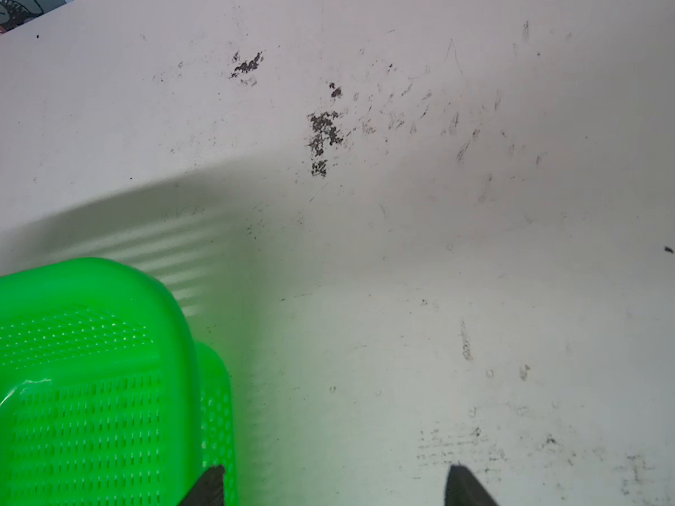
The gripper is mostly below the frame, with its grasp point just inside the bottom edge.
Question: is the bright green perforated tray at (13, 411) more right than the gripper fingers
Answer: No

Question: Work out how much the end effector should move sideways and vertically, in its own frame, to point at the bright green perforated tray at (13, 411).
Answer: Left: 24.8 cm / down: 13.1 cm

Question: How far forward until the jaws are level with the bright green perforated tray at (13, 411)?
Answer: 14.9 cm

